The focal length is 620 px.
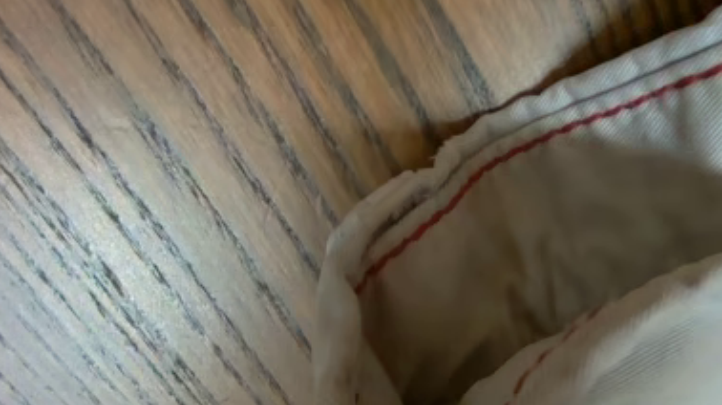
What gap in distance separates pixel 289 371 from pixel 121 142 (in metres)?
0.046

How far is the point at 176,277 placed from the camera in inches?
4.08

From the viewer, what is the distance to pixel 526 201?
3.77 inches

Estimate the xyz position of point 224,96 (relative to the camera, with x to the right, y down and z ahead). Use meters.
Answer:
(-0.020, -0.015, 0.095)

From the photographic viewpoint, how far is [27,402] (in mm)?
112

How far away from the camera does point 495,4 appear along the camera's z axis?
9.0cm

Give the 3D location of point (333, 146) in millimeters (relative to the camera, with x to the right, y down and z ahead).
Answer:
(-4, -8, 96)

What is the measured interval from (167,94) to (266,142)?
1.6cm

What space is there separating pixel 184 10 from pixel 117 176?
27 millimetres

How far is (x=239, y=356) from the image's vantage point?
4.22 inches

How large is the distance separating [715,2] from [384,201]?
0.057 metres

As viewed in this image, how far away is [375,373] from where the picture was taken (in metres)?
0.098

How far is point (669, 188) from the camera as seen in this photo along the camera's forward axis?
9.2 cm

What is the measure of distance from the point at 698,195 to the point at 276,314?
0.231ft

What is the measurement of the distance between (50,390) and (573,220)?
94 mm

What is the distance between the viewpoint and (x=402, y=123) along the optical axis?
9.5 centimetres

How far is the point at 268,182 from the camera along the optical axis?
0.323 ft

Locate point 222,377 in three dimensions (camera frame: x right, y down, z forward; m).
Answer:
(-0.024, 0.030, 0.109)
